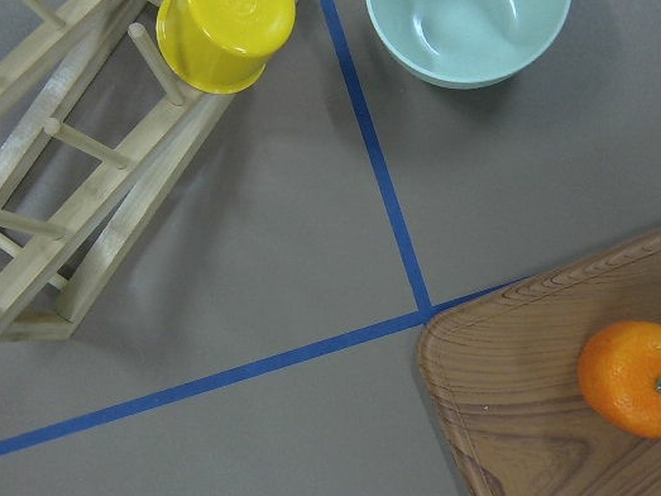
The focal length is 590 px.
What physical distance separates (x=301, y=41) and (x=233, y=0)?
11.6 cm

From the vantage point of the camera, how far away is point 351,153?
0.436 metres

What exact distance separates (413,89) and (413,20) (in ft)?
0.159

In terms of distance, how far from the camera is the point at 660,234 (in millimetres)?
397

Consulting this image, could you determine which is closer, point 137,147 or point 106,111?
point 137,147

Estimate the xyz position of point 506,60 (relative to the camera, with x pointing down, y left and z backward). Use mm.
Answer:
(-132, -124, -409)

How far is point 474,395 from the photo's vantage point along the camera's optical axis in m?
0.397

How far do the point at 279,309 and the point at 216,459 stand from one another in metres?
0.114

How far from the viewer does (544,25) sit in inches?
15.22

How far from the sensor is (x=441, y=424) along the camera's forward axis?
1.312 ft

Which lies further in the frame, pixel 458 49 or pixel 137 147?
pixel 458 49

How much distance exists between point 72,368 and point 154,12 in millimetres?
277

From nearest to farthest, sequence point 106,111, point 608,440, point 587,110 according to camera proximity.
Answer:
1. point 608,440
2. point 587,110
3. point 106,111

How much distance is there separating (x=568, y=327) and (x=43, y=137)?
0.403 meters

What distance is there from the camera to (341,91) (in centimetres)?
44.3

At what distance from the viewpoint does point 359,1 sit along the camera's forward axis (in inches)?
17.70

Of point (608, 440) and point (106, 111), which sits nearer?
point (608, 440)

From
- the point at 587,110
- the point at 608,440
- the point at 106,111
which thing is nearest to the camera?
the point at 608,440

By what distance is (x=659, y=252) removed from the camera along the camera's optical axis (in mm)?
394

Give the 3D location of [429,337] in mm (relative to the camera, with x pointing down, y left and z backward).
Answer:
(62, -68, -404)

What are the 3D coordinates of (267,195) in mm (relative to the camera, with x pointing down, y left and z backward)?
(-39, 47, -439)

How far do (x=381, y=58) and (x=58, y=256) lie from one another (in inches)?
10.34

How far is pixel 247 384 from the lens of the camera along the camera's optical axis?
42.4 cm
